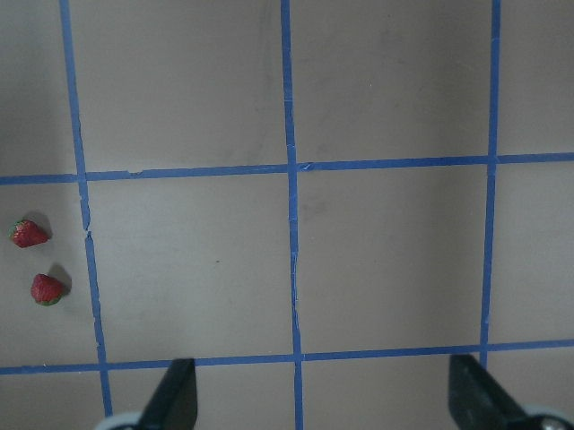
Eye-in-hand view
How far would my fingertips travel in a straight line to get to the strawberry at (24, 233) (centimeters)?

43.8 cm.

